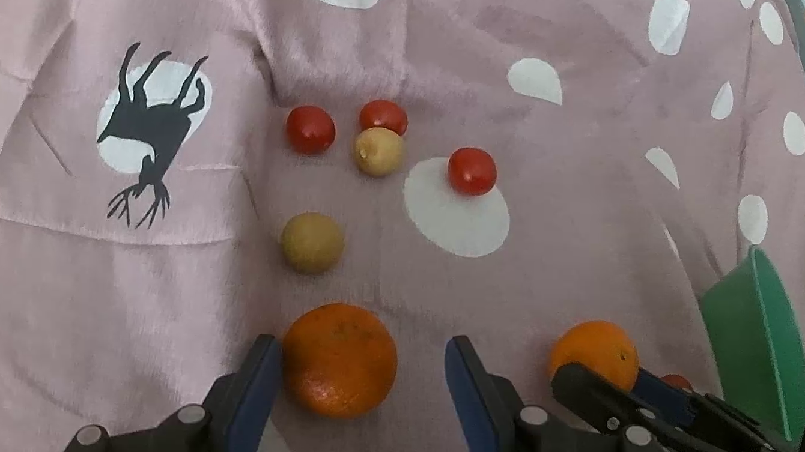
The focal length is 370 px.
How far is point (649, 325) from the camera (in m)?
0.194
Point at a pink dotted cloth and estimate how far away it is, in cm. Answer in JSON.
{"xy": [573, 24], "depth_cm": 24.6}
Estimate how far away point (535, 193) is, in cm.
23.2
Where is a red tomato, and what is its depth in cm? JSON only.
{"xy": [473, 173], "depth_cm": 20.0}
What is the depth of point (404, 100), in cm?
21.8
